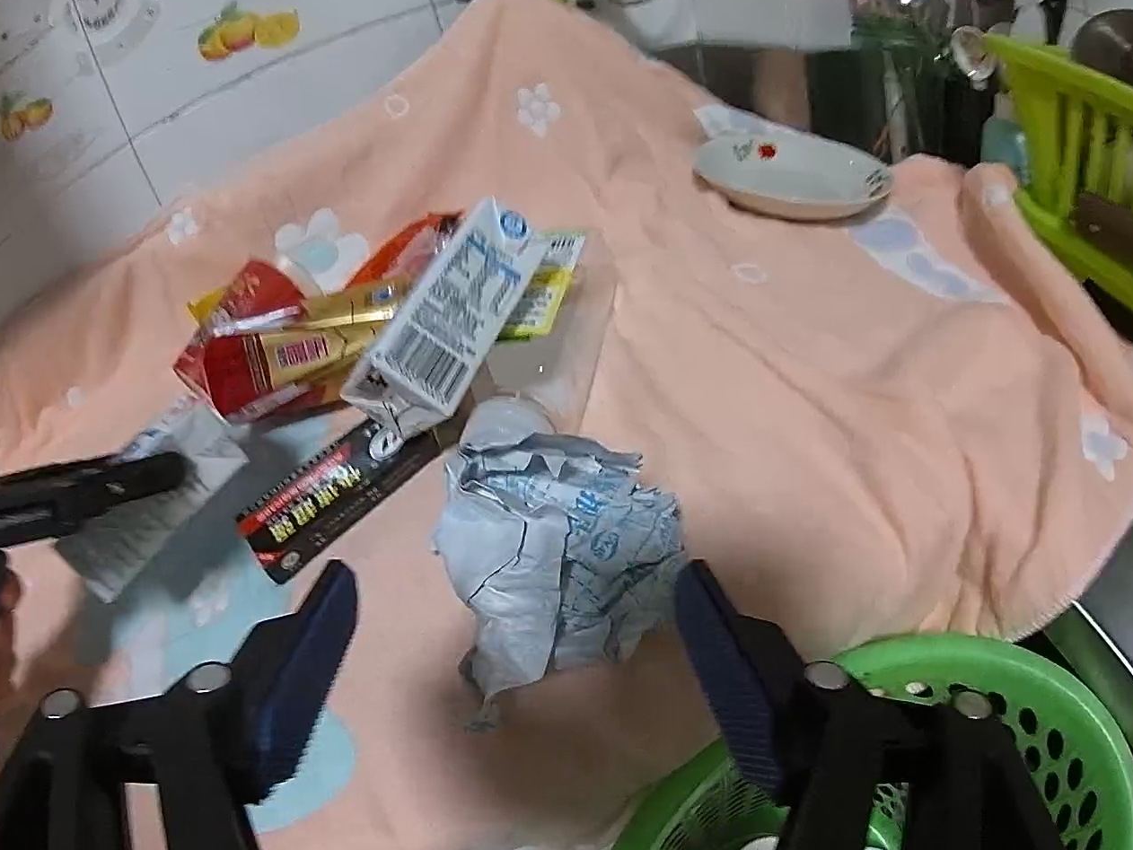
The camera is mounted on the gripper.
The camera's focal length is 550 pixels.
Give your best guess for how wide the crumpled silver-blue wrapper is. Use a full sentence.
The breadth of the crumpled silver-blue wrapper is about 0.076 m.
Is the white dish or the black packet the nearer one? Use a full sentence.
Of the two, the white dish and the black packet, the one nearest the camera is the black packet.
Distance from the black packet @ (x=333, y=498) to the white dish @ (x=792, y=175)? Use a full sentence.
A straight line from the white dish to the black packet would be 0.469 m long.
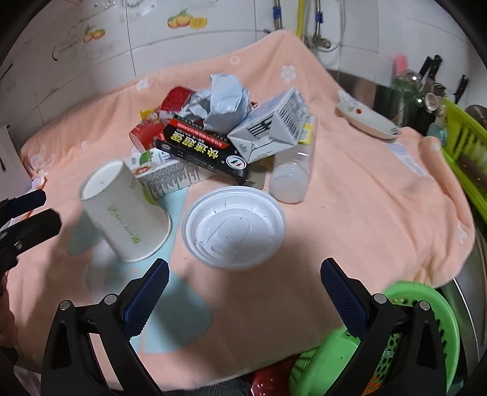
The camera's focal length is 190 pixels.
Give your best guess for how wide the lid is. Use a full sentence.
The breadth of the lid is about 0.097 m.
